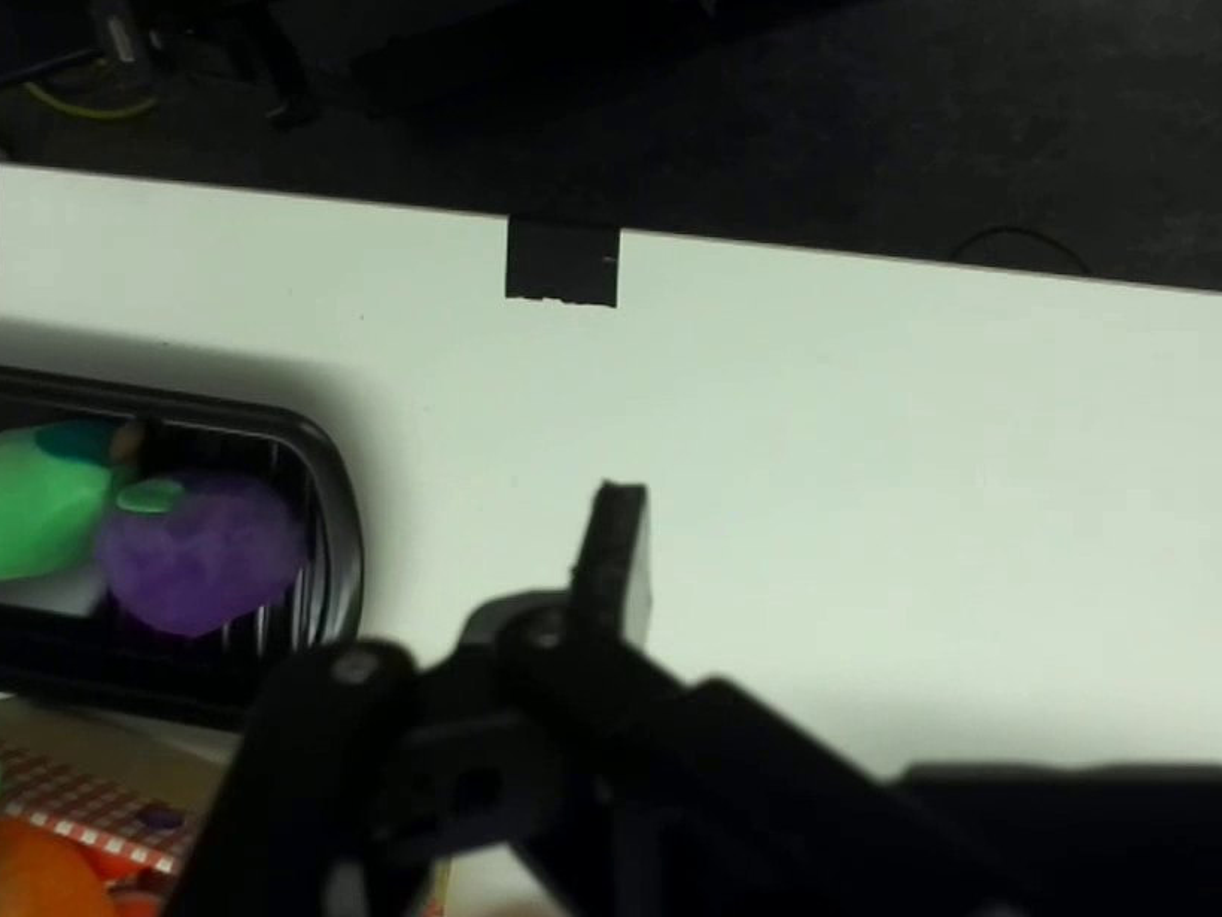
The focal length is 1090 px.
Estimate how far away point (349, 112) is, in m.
1.290
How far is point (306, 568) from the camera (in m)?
0.491
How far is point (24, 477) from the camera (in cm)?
45.8
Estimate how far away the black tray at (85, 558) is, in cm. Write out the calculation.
Real span ≈ 14.7 cm
Opposite edges: (63, 701), (113, 386)
Apparent span = √((113 - 63)² + (701 - 386)²) = 319 px
Distance = focal length × real span / apparent span = 1090 × 14.7 / 319 = 50.2 cm
